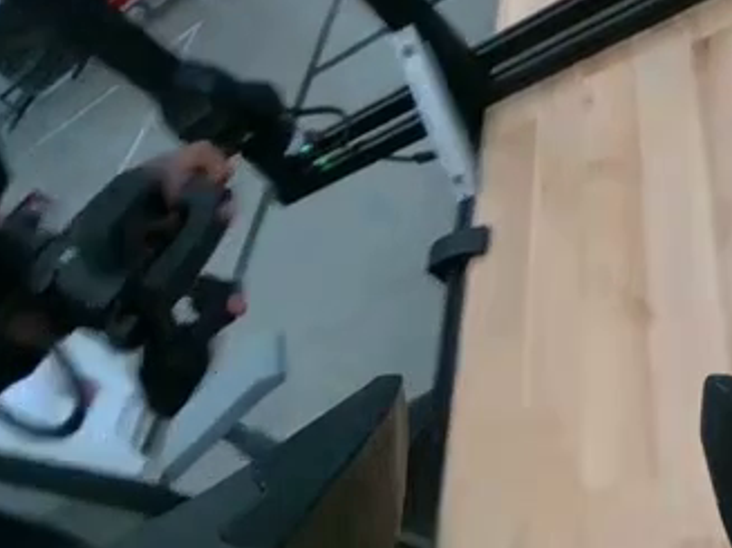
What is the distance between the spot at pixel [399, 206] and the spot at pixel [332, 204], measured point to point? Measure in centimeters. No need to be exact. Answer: about 39 centimeters
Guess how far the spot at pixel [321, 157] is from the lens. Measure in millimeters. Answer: about 827 millimeters
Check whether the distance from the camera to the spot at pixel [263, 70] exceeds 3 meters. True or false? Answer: true
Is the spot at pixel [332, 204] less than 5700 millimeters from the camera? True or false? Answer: true
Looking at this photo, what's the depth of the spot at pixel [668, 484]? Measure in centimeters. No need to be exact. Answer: about 36 centimeters
